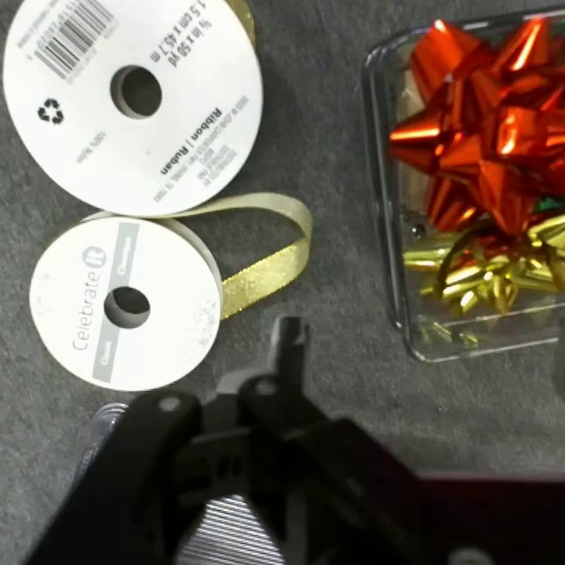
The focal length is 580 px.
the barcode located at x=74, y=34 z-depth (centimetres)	22
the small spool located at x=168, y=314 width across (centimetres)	8
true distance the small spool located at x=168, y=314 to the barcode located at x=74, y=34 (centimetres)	12
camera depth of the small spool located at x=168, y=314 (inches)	10
